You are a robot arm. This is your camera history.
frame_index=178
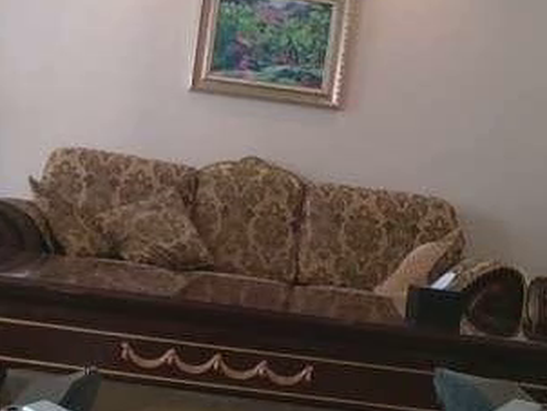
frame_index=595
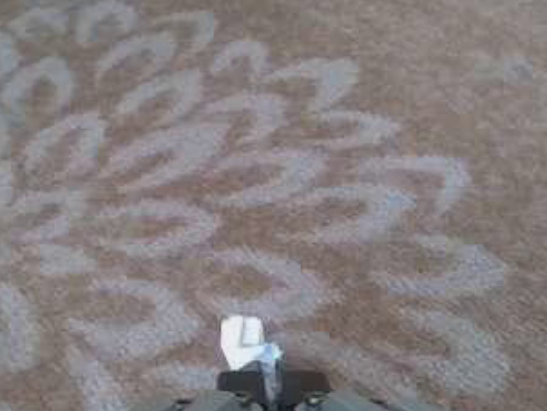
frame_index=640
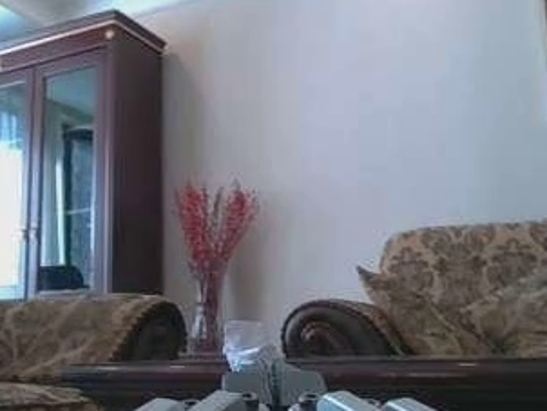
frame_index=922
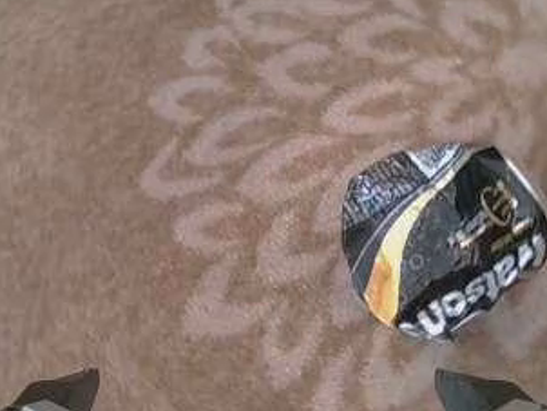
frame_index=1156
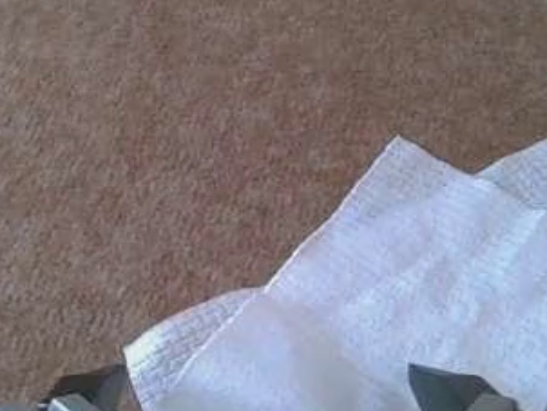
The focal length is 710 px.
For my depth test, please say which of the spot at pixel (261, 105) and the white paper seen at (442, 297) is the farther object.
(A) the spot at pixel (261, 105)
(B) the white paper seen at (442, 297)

(A)

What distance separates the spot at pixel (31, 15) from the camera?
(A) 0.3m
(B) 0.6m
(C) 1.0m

(A)

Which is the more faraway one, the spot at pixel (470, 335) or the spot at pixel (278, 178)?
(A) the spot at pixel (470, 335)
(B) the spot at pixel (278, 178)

(B)

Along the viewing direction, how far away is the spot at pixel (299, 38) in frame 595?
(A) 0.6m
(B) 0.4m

(B)

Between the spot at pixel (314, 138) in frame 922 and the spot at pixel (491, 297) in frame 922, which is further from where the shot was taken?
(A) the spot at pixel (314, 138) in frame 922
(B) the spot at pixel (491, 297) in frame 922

(A)

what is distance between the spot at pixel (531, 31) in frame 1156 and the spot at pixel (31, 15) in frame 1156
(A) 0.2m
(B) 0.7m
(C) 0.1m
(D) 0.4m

(A)

